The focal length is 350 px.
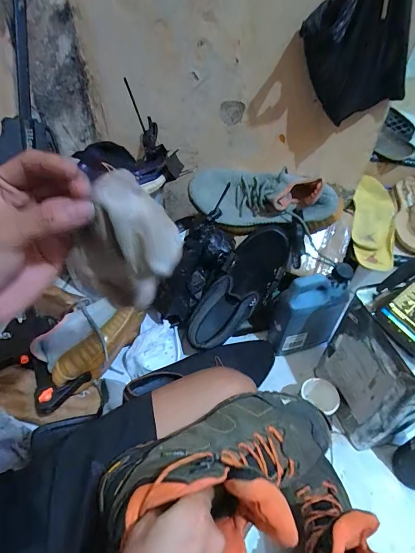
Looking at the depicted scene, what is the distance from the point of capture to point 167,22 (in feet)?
2.17

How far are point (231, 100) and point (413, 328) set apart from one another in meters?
0.55

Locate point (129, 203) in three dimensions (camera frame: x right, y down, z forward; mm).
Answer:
(-48, -45, 215)

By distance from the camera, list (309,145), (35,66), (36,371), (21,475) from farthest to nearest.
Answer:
1. (309,145)
2. (35,66)
3. (36,371)
4. (21,475)

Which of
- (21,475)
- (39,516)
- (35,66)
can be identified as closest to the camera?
(39,516)

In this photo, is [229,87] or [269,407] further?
[229,87]

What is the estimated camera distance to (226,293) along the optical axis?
0.70m

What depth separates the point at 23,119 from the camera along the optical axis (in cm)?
52.5

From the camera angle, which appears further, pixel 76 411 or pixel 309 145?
pixel 309 145

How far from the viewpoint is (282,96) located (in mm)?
677

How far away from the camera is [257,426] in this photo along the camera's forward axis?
400 millimetres

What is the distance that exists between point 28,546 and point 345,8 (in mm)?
796

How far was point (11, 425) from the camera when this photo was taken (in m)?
0.57

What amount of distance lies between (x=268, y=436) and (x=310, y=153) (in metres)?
0.58

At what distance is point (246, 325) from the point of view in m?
0.75

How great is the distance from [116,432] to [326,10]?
66.8cm

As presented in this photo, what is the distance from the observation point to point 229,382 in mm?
476

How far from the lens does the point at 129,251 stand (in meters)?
0.23

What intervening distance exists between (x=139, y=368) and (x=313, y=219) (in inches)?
17.01

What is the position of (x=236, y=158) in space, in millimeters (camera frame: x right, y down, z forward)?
(66, -267, 798)

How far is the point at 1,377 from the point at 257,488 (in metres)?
0.46

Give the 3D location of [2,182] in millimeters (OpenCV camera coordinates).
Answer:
(-138, -63, 239)
